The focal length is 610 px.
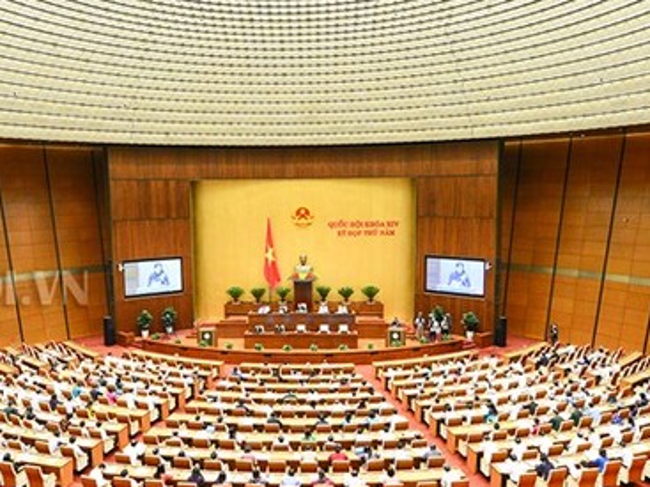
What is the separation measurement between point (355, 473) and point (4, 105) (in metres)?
13.8

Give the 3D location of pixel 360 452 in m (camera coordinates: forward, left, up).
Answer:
(11.45, -0.65, -3.93)

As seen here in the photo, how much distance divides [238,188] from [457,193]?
9.10 m

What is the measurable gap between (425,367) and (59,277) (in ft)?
47.1

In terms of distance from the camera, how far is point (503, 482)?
10785mm

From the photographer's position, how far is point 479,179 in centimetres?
2332

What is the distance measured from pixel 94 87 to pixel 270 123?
6317mm

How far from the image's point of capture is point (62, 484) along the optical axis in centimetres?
1112

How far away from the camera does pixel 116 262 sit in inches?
905

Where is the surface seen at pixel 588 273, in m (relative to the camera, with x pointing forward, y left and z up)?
(22.34, -9.50, -1.09)

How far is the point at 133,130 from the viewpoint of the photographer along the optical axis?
68.2ft

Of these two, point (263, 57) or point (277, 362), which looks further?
point (277, 362)

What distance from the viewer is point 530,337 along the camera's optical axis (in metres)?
23.8

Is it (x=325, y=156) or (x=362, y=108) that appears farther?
(x=325, y=156)

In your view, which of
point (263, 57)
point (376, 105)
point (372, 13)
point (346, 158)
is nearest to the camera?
point (372, 13)

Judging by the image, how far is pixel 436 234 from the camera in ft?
79.1

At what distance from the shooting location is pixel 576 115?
62.3 feet

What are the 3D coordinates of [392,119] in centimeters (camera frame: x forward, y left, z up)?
(2095, -227, 423)

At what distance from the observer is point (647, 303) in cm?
2072

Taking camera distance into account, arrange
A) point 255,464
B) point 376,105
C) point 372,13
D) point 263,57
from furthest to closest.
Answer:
point 376,105 → point 263,57 → point 372,13 → point 255,464

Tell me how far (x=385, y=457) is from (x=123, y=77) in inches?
469

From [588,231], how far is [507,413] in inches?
434

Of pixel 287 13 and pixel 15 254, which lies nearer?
pixel 287 13
